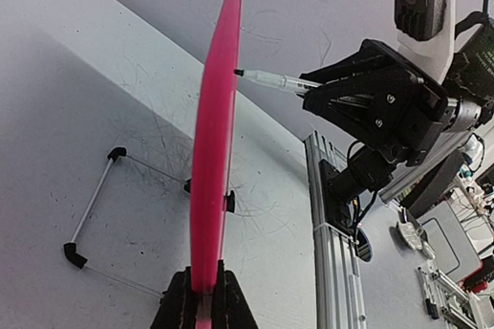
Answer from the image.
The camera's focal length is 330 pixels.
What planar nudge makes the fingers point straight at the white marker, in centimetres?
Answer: Right 4.6cm; up 1.9cm.
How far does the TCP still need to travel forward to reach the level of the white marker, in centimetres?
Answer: 13.4cm.
